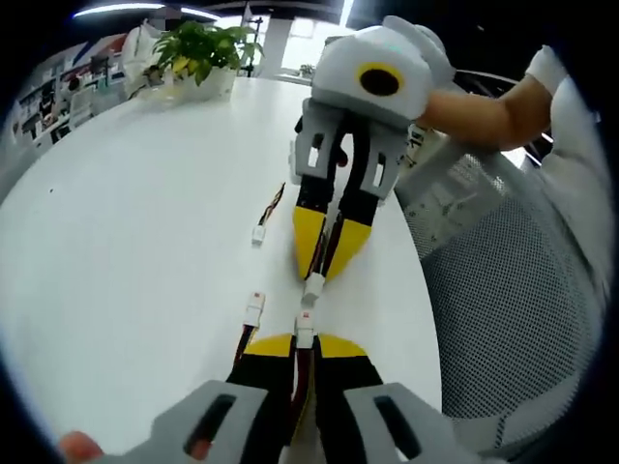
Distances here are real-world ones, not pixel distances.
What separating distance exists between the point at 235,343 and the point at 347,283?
9.9cm

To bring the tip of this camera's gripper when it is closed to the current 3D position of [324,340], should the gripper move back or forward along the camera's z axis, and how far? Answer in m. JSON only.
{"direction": "back", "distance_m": 0.026}

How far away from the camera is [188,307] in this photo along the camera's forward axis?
118 millimetres

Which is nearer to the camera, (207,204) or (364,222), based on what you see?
(364,222)

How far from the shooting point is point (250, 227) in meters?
0.18

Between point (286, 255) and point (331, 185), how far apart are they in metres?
0.07

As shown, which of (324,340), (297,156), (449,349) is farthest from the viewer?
(449,349)

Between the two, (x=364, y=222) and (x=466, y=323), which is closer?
(x=364, y=222)

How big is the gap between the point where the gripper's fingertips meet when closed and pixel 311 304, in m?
0.02

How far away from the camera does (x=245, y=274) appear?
0.15 metres

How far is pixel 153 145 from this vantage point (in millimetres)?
252

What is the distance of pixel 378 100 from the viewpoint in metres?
0.10

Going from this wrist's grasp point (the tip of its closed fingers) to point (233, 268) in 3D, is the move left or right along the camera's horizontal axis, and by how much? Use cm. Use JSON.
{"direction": "left", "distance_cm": 5.4}

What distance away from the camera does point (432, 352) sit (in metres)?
0.13

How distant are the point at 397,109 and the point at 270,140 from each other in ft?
0.89

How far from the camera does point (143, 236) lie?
0.14 metres

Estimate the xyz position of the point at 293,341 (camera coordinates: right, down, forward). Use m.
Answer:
(-0.008, 0.056, 0.103)

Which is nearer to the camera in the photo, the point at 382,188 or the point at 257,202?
the point at 382,188

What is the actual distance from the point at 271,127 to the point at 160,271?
1.202ft

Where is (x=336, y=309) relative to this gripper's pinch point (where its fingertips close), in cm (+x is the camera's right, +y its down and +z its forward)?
(2.4, 0.2, 2.2)

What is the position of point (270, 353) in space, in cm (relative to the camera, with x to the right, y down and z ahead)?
(-1.7, 5.3, 8.4)

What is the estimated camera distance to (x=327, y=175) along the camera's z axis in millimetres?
130

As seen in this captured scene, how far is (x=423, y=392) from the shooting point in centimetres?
10.7

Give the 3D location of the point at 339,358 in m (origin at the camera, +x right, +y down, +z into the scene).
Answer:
(0.014, 0.051, 0.077)

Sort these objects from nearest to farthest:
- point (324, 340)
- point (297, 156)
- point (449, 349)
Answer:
1. point (324, 340)
2. point (297, 156)
3. point (449, 349)

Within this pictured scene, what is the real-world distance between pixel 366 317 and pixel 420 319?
5.8 cm

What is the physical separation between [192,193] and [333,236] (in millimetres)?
158
